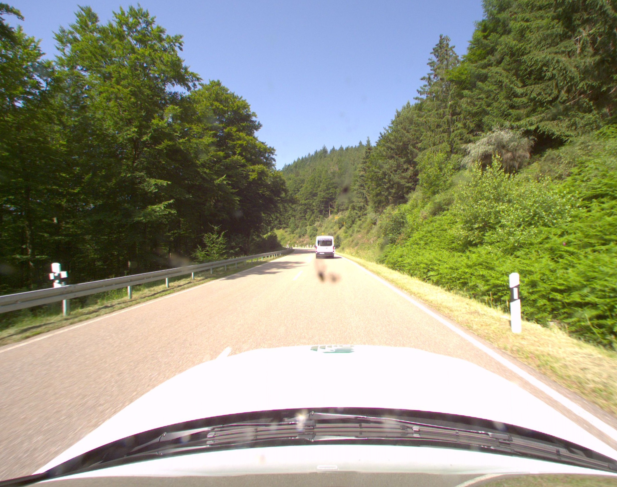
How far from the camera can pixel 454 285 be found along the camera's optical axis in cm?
901

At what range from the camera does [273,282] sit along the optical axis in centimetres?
1119

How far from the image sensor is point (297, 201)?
47661mm

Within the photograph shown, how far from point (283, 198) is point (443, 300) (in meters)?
42.0

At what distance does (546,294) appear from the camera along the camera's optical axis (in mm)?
5878

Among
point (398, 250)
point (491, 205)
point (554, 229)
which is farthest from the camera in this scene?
point (398, 250)

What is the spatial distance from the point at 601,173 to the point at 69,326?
50.2 ft

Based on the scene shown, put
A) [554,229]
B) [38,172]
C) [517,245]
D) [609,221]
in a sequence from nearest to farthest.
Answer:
1. [609,221]
2. [554,229]
3. [517,245]
4. [38,172]

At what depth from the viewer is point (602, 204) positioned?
690 centimetres

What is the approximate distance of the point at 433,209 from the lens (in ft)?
66.0

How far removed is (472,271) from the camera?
873cm

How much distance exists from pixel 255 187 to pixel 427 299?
3927 centimetres

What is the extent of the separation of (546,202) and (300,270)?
11642 millimetres

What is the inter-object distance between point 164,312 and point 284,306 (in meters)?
2.80

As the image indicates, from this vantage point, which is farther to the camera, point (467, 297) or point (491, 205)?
point (491, 205)

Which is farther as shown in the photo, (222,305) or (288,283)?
(288,283)

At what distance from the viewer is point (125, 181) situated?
26.6 metres

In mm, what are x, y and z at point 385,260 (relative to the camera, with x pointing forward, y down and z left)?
(20657, 1284, -6086)

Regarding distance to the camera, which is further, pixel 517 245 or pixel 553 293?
pixel 517 245

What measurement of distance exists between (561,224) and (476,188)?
3.45 meters

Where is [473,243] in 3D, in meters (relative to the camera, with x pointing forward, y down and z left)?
(11.71, 0.00, -7.47)

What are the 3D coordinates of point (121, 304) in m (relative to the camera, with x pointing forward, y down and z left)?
(7.89, 1.65, 5.10)

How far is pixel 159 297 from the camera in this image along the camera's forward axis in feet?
29.5
